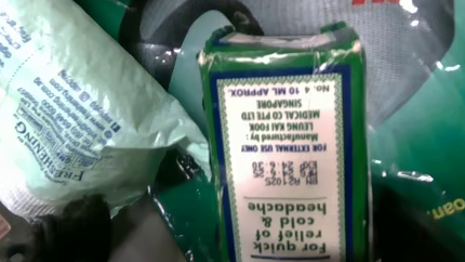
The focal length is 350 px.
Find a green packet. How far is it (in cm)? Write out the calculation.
Position in the image: (282, 83)
Opposite edges: (212, 158), (366, 152)
Size in the image = √((366 − 212)² + (158 − 152)²) = 154 px
Real size ≈ 3.1 cm
Depth = focal length × real size / size in the image = 350 × 3.1 / 154 = 7.0 cm
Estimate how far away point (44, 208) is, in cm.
8.4
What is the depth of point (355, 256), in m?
0.074
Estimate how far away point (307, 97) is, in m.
0.065
